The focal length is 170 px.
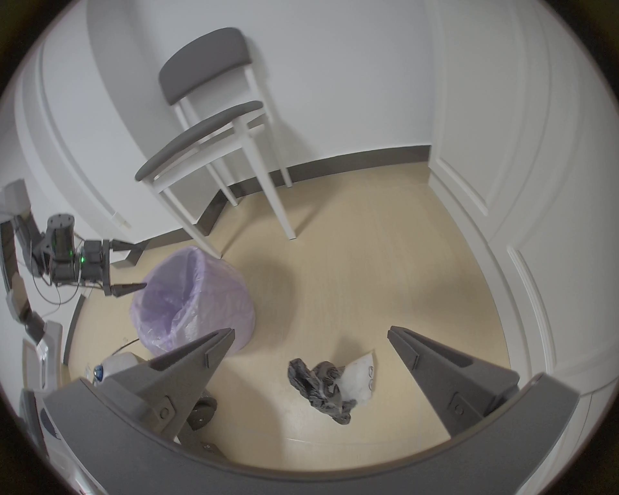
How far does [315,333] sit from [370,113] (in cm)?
83.9

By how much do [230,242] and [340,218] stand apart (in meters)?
0.48

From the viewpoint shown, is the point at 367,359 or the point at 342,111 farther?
the point at 342,111

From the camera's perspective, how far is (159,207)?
634 mm

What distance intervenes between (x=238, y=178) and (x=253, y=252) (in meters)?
0.48

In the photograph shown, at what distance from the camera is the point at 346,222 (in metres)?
0.58

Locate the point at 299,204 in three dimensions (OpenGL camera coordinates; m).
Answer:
(-0.040, 0.189, -0.717)

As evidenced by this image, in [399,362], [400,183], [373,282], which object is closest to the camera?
[399,362]

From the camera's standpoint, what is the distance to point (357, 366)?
278 millimetres

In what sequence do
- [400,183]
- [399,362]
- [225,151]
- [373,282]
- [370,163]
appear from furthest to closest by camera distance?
[370,163]
[400,183]
[373,282]
[225,151]
[399,362]

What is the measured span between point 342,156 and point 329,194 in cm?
21.9

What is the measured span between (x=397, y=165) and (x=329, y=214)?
1.556 ft

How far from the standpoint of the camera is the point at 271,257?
573 millimetres

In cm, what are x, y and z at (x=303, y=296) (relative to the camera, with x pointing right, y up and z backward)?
(-1.6, -13.4, -45.8)

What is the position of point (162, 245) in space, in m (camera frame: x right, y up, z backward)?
(-0.950, 0.015, -0.865)

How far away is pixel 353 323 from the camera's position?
377mm

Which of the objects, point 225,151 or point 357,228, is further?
point 357,228

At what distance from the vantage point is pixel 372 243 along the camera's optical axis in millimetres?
503

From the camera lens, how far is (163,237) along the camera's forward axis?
80.1 cm

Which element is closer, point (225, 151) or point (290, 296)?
point (225, 151)

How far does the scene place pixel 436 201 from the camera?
532mm

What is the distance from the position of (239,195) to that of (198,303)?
81.6cm

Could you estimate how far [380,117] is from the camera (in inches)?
22.57
